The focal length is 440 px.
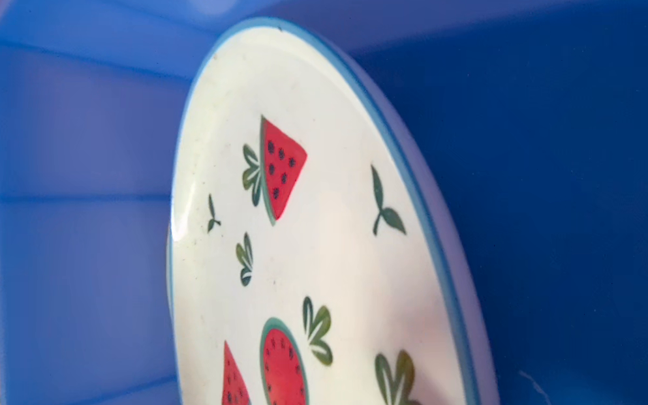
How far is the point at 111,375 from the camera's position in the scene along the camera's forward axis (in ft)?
0.79

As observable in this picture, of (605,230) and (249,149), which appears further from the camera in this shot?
(249,149)

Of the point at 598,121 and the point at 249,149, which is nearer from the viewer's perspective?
the point at 598,121

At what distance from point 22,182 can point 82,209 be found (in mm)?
24

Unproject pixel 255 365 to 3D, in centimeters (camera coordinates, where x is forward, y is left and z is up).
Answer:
(17.7, 2.5, -6.0)

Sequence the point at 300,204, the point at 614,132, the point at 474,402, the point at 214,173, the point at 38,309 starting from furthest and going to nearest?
the point at 38,309 > the point at 214,173 > the point at 300,204 > the point at 614,132 > the point at 474,402

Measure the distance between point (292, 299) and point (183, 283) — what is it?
0.337 ft

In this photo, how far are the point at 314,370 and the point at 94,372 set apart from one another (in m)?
0.15

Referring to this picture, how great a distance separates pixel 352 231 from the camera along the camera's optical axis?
0.11 metres

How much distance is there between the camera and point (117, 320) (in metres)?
0.24

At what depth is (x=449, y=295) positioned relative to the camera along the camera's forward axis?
0.251ft

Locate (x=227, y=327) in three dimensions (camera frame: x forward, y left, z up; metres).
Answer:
(0.198, 0.040, -0.051)

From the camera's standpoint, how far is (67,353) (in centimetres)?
23.1

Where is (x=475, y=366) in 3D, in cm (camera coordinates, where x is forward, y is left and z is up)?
(7.2, -2.6, -2.6)

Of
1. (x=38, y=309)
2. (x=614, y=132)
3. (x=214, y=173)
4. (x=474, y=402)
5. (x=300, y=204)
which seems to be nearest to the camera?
(x=474, y=402)

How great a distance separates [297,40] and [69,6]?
0.304 feet

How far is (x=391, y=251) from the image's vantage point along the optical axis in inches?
3.71

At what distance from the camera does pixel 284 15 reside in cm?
14.2

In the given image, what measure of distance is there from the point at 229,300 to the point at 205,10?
0.11 metres

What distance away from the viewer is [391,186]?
0.292ft

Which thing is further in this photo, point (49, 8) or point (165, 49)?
point (165, 49)

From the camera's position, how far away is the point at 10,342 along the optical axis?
219 millimetres
